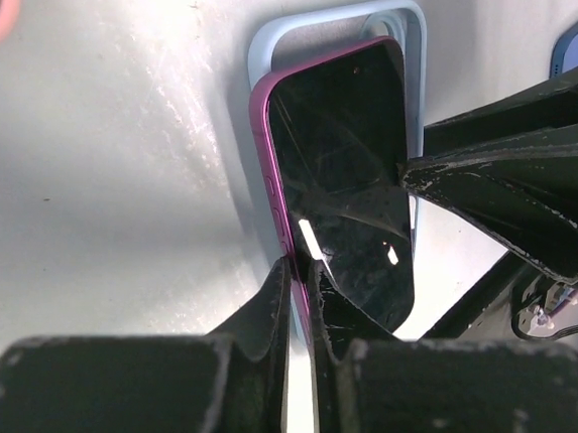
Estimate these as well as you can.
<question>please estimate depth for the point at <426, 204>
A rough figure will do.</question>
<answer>About 22 centimeters</answer>
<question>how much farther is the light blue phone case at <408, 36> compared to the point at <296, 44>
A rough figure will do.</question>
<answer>About 3 centimeters</answer>
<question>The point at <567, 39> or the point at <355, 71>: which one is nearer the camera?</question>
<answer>The point at <355, 71></answer>
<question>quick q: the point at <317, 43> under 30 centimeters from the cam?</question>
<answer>Yes</answer>
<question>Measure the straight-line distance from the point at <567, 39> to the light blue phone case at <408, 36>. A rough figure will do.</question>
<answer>About 15 centimeters</answer>
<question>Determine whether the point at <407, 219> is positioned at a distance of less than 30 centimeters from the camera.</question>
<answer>Yes</answer>
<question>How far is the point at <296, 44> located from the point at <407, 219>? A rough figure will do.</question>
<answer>About 9 centimeters</answer>
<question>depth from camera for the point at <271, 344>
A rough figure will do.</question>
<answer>About 7 centimeters</answer>
